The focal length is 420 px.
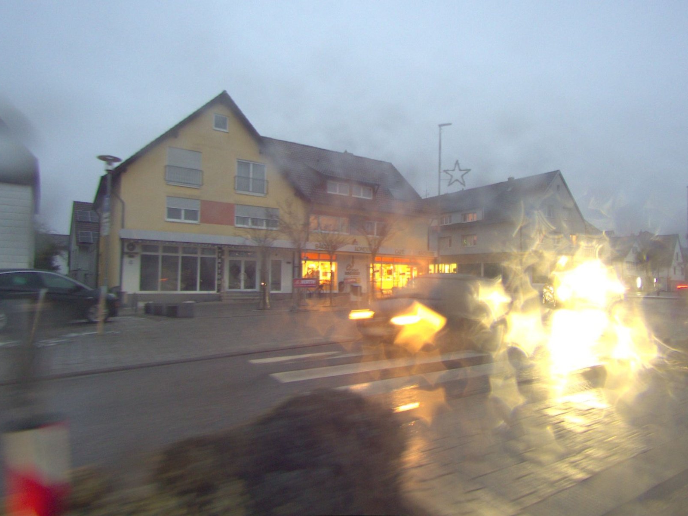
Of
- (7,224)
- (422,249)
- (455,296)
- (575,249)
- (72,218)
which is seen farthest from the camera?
(72,218)

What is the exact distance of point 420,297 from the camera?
783cm

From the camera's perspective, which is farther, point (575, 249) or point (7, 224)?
point (575, 249)

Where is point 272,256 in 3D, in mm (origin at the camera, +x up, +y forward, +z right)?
(55, 28747, -4792)

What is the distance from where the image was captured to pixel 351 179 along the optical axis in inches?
1285

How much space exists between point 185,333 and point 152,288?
1759 centimetres

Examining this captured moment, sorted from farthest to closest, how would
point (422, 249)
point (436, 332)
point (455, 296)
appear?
point (422, 249)
point (455, 296)
point (436, 332)

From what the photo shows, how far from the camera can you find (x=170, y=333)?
884 cm

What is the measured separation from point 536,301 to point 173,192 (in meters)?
20.8

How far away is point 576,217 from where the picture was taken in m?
47.2

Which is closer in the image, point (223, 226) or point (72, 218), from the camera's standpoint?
point (223, 226)

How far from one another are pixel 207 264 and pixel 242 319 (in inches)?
658

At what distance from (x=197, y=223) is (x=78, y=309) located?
14795mm

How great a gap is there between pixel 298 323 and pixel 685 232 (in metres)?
7.96

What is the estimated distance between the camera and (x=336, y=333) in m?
9.16

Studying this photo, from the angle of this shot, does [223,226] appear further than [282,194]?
No

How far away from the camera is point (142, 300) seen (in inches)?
794

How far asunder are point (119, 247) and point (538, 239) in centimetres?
3815

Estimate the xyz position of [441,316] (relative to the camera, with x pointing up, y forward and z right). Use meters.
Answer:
(-1.03, 7.67, 1.79)

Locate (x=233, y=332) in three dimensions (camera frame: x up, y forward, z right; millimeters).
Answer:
(-1525, 9048, -2346)

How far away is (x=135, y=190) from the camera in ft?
79.8

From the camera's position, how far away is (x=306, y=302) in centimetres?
1568

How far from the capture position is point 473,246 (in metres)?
48.1
